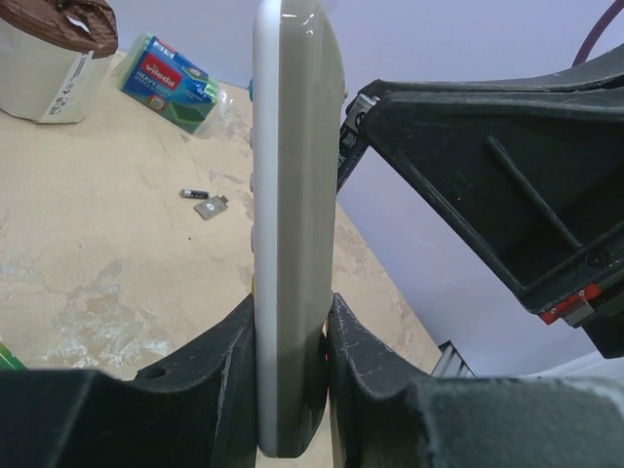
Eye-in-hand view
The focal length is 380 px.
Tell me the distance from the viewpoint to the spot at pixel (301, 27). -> 7.9 cm
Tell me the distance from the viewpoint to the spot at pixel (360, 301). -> 65.4 cm
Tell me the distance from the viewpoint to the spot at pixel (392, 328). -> 67.8 cm
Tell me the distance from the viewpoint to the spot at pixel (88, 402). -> 3.4 cm
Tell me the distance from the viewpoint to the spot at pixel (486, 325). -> 75.4 cm
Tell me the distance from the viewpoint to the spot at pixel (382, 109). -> 10.0 cm
